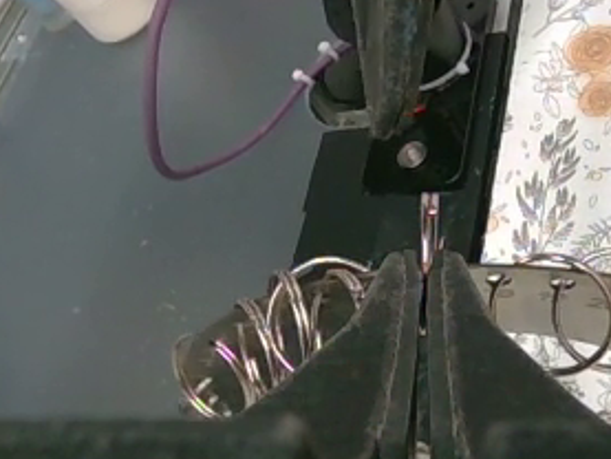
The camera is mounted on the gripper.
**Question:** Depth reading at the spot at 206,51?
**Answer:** 0.733 m

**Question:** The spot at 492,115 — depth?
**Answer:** 0.546 m

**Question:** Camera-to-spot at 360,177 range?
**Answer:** 0.570 m

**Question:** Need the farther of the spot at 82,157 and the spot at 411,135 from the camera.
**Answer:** The spot at 82,157

